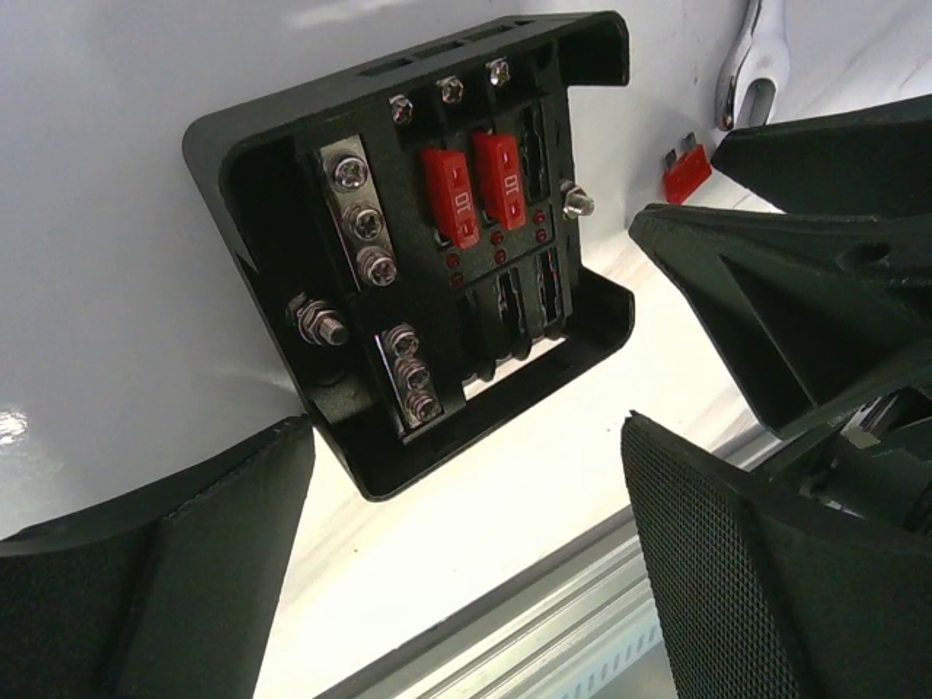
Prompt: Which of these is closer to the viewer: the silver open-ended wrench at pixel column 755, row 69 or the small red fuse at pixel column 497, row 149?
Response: the small red fuse

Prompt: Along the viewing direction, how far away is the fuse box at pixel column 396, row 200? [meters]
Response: 0.111 meters

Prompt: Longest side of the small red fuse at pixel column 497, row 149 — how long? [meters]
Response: 0.019 meters

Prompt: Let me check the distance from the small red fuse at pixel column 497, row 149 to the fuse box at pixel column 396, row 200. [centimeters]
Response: 2.2 centimeters

